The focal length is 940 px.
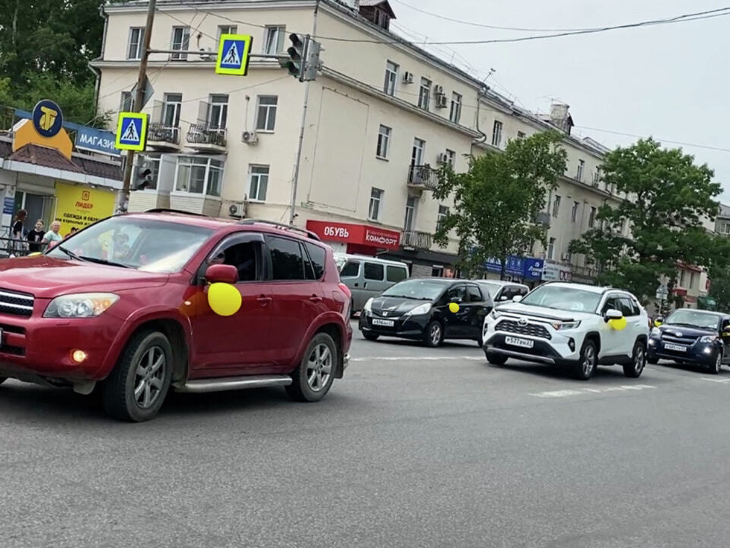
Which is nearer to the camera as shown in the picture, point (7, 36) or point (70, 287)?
point (70, 287)

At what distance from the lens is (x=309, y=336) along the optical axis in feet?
30.9

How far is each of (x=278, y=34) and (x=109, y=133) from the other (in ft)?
37.2

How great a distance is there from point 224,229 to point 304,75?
12908 millimetres

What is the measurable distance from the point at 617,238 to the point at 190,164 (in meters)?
35.2

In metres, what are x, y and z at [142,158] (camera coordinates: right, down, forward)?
(-5.82, -3.03, 24.77)

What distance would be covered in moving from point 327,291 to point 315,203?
111ft

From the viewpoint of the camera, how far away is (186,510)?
531 centimetres

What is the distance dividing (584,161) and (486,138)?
1680cm

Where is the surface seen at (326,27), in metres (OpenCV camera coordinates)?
(-1.74, -11.06, 42.15)

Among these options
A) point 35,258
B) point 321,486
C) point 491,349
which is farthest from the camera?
point 491,349

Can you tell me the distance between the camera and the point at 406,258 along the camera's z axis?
50.3 m

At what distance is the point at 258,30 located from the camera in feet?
142

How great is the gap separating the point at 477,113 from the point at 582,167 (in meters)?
17.7

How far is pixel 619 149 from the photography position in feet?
223

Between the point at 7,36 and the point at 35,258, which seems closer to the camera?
the point at 35,258

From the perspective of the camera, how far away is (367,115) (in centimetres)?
4570

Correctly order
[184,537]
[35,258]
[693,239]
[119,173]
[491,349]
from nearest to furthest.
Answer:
[184,537], [35,258], [491,349], [119,173], [693,239]

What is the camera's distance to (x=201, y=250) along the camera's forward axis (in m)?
8.05

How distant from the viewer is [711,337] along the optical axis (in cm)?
2482

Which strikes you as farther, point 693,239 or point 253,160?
point 693,239

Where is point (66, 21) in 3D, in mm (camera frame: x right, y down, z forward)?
(-18471, -15607, 58617)

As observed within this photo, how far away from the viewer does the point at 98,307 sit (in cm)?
689
